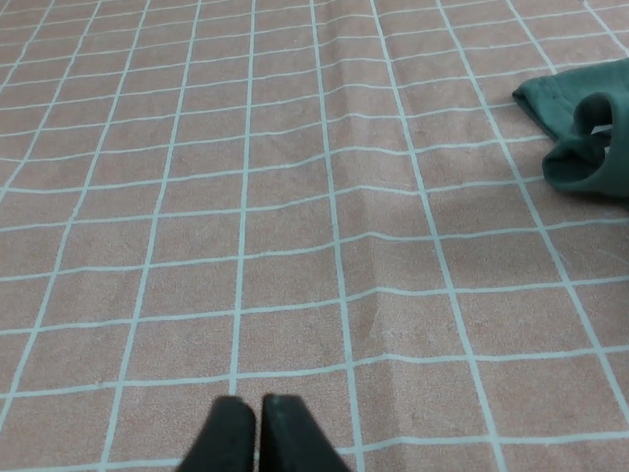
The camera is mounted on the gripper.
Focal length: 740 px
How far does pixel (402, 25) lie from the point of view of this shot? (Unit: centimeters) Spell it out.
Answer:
fifty-five centimetres
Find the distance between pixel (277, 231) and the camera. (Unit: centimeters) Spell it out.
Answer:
thirty-seven centimetres
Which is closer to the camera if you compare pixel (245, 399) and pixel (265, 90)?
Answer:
pixel (245, 399)
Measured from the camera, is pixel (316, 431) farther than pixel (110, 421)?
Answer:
no
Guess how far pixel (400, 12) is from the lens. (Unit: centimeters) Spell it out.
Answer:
fifty-seven centimetres
